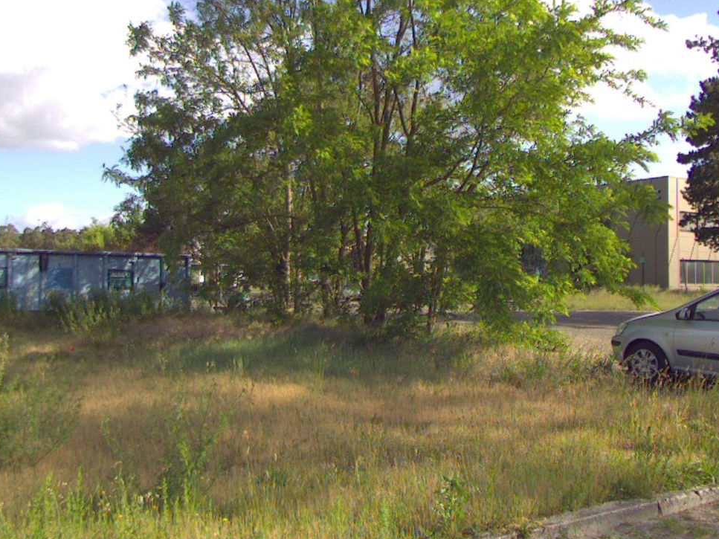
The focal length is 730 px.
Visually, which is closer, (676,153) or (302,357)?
(302,357)

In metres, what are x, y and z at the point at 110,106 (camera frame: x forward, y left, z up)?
(18.68, 6.54, 4.09)

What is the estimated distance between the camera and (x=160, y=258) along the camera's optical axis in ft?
50.1

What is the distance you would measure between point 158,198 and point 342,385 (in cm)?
801

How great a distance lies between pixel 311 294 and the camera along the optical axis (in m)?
14.1

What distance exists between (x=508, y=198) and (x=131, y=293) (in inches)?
321

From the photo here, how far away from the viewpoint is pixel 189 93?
1456 cm

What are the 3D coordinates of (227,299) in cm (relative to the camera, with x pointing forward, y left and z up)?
(1720, 316, -67)

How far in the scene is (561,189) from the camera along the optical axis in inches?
455

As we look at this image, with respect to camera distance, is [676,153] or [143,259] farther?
[676,153]

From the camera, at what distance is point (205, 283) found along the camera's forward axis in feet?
54.0

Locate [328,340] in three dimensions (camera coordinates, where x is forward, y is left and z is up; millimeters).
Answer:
(11656, 524, -1090)

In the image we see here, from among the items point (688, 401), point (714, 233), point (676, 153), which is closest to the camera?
point (688, 401)

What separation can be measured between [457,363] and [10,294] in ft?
32.7

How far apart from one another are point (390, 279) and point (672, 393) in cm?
577

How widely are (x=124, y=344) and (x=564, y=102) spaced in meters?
7.80

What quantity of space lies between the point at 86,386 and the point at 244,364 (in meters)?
2.29

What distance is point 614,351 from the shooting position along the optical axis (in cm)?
1081

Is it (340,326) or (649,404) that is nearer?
(649,404)

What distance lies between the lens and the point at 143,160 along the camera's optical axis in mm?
15840

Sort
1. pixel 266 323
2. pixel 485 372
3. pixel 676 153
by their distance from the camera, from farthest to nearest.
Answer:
pixel 676 153
pixel 266 323
pixel 485 372

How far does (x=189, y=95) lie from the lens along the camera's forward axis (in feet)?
47.7

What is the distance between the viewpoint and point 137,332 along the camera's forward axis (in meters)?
13.1
